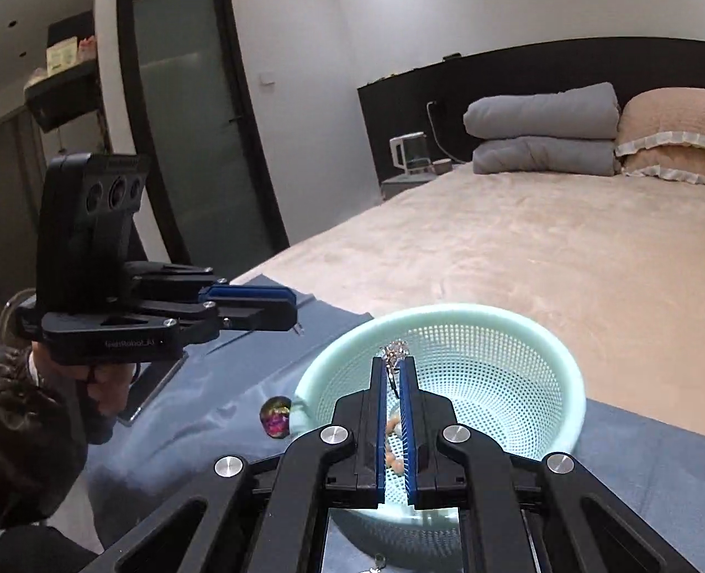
Prompt: So how far away from us is the point at [586, 246] in this picture? In millimetres, please. Answer in JSON.
Response: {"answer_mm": 486}

Prompt: How far are the point at [488, 99] and the point at [151, 280] from each other? In millimetres, please. Answer in JSON.
Response: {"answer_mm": 1396}

Prompt: Distance of the point at [488, 99] from the lens? In millimetres, please. Answer in JSON.
Response: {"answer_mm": 1153}

Prompt: Does the point at [151, 280] fall at a range of less than 90 mm from the camera? Answer in JSON.
Response: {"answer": false}

Prompt: how far is the point at [357, 221] from the point at [390, 256] in real life
In millimetres, please. Answer in JSON.
Response: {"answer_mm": 348}

